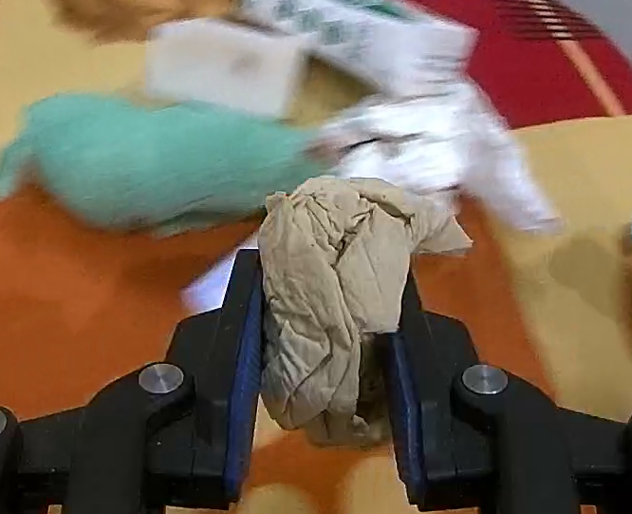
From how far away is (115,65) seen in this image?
28.7 centimetres

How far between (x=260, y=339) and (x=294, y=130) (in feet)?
0.408

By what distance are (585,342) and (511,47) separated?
213 mm

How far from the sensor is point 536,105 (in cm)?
33.0

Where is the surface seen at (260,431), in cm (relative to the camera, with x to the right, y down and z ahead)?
(-2.0, 6.4, 20.6)

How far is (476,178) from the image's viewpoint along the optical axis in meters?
0.249

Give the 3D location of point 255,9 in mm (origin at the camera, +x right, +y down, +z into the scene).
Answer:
(-33, -133, 295)

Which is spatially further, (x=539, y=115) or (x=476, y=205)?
(x=539, y=115)

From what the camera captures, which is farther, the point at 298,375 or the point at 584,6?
the point at 584,6

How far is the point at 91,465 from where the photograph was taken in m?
0.069

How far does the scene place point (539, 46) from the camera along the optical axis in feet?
1.210

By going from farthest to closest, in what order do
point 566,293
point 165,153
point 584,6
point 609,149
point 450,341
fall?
point 584,6, point 609,149, point 566,293, point 165,153, point 450,341

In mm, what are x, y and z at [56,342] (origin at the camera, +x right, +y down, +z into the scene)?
(-98, 36, 207)

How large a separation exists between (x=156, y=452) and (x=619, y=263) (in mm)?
266

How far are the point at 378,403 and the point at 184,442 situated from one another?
42mm

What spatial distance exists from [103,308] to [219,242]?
0.056 meters

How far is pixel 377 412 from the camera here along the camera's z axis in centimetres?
11.1

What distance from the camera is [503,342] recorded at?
243 millimetres

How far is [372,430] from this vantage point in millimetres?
111

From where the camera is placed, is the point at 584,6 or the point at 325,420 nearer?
the point at 325,420

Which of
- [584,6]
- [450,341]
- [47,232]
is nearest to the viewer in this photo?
[450,341]

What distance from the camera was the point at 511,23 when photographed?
1.237 ft
